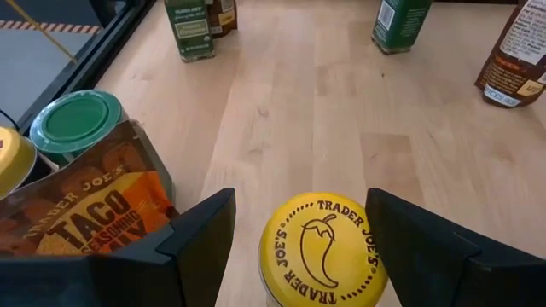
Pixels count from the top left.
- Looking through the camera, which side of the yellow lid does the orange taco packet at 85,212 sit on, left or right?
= left
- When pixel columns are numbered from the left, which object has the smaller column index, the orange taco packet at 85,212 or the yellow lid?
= the orange taco packet
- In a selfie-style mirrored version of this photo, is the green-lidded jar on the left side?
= no
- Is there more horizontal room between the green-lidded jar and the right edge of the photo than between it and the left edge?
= yes
